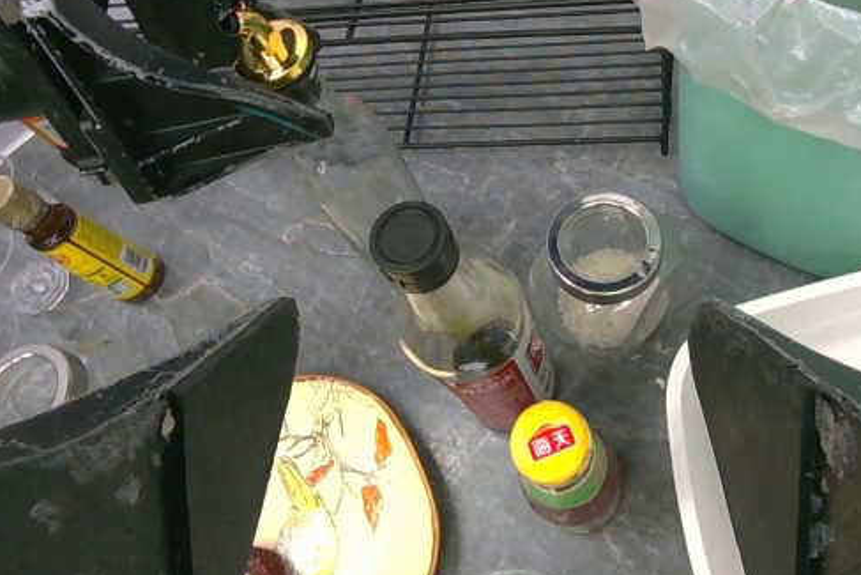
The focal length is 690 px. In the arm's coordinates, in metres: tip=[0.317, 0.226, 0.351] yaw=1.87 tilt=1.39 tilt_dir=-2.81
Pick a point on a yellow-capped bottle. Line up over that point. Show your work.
Yellow-capped bottle: at (556, 455)
Where the gripper would land: (554, 450)
Gap right in the picture ≈ 0.000 m
Gap up in the picture ≈ -0.002 m
Picture right, in the arm's axes = (cos(yaw), sin(yaw)) = (cos(1.87), sin(1.87)) = (-0.295, 0.956)
Picture up, in the arm's axes = (-sin(yaw), cos(yaw)) = (-0.956, -0.295)
Move = gap right × picture right + gap up × picture up = 0.000 × (-0.295, 0.956) + (-0.002) × (-0.956, -0.295) = (0.002, 0.001) m
Goal = tip + move = (0.317, 0.226) + (0.002, 0.001) = (0.319, 0.227) m
Length of the move = √(0.002² + 0.001²) = 0.002 m
Lined up already (within 0.02 m)? 0.002 < 0.02, so yes
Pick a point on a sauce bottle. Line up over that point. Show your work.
Sauce bottle: at (451, 319)
Where the gripper would land: (554, 450)
Gap right in the picture ≈ -0.041 m
Gap up in the picture ≈ 0.054 m
Picture right, in the arm's axes = (cos(yaw), sin(yaw)) = (cos(1.87), sin(1.87)) = (-0.295, 0.956)
Picture up, in the arm's axes = (-sin(yaw), cos(yaw)) = (-0.956, -0.295)
Move = gap right × picture right + gap up × picture up = -0.041 × (-0.295, 0.956) + 0.054 × (-0.956, -0.295) = (-0.040, -0.055) m
Goal = tip + move = (0.317, 0.226) + (-0.040, -0.055) = (0.277, 0.171) m
Length of the move = √((-0.040)² + (-0.055)²) = 0.068 m
Lined up already (within 0.02 m)? 0.068 ≥ 0.02, so no
